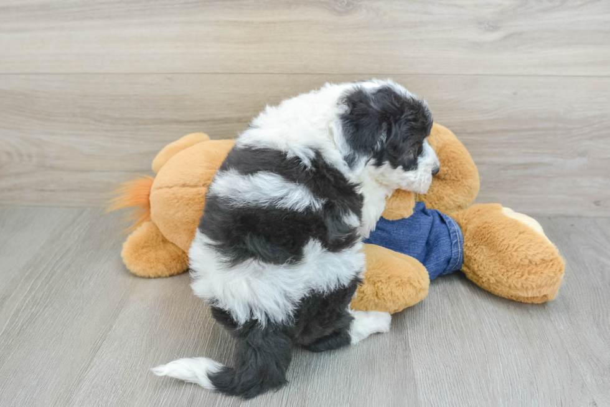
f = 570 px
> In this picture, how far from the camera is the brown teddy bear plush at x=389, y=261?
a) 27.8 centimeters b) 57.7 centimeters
b
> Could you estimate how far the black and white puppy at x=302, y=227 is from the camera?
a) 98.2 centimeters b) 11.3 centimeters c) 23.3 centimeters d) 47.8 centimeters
d
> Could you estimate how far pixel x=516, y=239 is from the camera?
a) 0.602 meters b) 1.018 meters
a
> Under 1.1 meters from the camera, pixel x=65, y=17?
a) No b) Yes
b
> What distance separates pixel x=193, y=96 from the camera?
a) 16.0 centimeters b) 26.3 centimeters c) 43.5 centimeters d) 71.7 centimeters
d
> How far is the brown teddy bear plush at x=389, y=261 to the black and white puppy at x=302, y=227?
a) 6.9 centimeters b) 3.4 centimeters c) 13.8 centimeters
c
